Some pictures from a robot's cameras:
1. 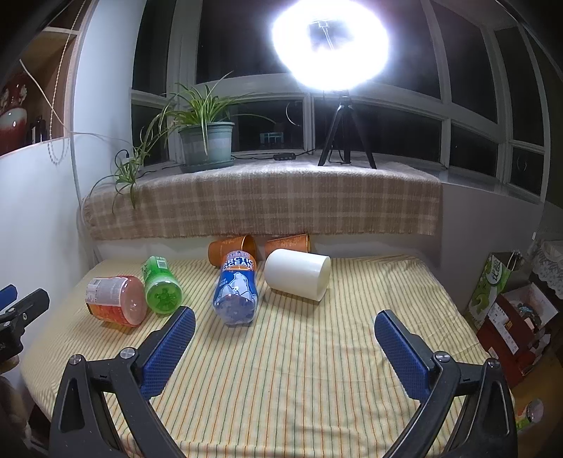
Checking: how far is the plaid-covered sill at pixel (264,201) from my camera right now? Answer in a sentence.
Judging by eye, the plaid-covered sill at pixel (264,201) is 0.421 m from the camera.
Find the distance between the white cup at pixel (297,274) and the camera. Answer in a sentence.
Seen from the camera, the white cup at pixel (297,274) lies at a depth of 0.333 m.
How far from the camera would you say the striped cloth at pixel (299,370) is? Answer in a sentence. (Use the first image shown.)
The estimated depth of the striped cloth at pixel (299,370) from the camera is 0.237 m.
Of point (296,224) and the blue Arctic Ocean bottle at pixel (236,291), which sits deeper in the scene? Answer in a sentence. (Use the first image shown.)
Out of point (296,224) and the blue Arctic Ocean bottle at pixel (236,291), the one further from the camera is point (296,224).
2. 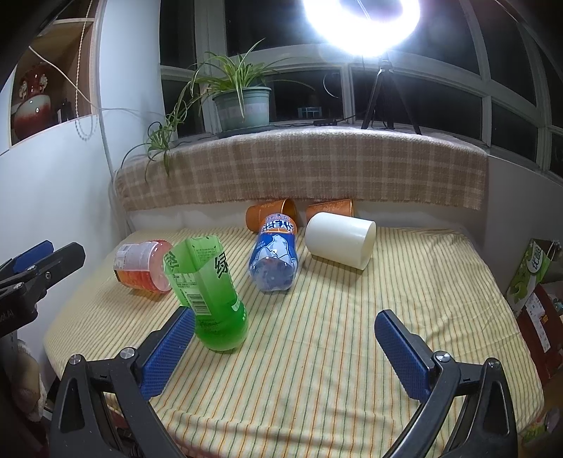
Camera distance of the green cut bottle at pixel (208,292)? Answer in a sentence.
The distance between the lens and the green cut bottle at pixel (208,292) is 0.177 m.
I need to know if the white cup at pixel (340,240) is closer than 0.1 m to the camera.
No
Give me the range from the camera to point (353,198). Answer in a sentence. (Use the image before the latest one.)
The camera sees point (353,198) at a depth of 0.415 m.
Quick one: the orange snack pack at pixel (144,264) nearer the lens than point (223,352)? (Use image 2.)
No
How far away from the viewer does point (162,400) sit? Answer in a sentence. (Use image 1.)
From where the picture was taken, point (162,400) is about 0.178 m away.
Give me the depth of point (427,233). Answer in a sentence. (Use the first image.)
Along the camera's viewing axis, point (427,233) is 0.435 m out.
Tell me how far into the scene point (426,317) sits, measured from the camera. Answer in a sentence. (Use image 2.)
Looking through the camera, point (426,317) is about 0.223 m away.
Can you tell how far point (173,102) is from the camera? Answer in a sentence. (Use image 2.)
Point (173,102) has a depth from the camera of 0.700 m.
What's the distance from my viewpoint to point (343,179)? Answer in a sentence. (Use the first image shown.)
The camera sees point (343,179) at a depth of 0.398 m.
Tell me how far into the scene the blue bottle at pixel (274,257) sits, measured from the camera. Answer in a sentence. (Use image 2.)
From where the picture was taken, the blue bottle at pixel (274,257) is about 0.270 m away.
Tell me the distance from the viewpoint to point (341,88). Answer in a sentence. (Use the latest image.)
Point (341,88) lies at roughly 0.875 m from the camera.
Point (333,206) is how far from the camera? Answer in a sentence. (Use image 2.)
Relative to the camera, point (333,206) sits at a depth of 0.383 m.
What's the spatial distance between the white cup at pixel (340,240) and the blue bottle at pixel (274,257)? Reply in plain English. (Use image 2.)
Straight-line distance, the white cup at pixel (340,240) to the blue bottle at pixel (274,257): 0.099 m.
